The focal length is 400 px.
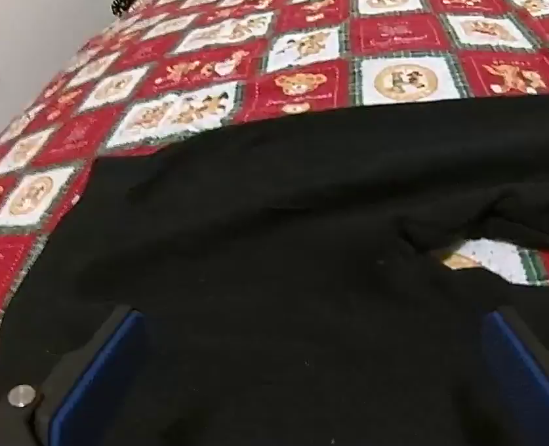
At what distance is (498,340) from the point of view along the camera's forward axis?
93 millimetres

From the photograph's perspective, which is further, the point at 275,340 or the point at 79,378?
the point at 275,340

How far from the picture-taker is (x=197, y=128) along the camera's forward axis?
0.319 m

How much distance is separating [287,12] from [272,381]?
44.4 cm

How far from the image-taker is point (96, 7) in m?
1.616

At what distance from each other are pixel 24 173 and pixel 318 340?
1.196 ft

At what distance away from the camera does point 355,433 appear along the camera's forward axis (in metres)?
0.128

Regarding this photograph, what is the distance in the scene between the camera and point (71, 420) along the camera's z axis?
70 millimetres

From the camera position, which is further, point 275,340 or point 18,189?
point 18,189

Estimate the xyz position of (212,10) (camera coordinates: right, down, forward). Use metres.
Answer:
(-0.106, -0.339, 0.578)

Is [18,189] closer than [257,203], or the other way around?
[257,203]

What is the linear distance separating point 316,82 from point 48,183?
263mm

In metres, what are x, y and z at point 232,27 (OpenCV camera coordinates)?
(-0.058, -0.249, 0.472)

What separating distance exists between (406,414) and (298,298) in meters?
0.070

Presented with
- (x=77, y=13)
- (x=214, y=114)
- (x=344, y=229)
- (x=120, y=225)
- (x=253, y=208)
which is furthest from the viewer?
(x=77, y=13)

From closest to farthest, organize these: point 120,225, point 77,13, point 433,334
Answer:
point 433,334
point 120,225
point 77,13

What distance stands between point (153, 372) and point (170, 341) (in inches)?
0.69

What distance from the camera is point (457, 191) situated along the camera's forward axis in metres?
0.186

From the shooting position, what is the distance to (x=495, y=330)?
0.313ft

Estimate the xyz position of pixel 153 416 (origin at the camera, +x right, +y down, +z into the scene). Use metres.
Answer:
(-0.052, 0.082, 0.151)

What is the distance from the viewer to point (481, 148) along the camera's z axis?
190mm

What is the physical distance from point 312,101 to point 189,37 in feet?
0.961

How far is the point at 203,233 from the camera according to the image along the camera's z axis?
0.212 metres
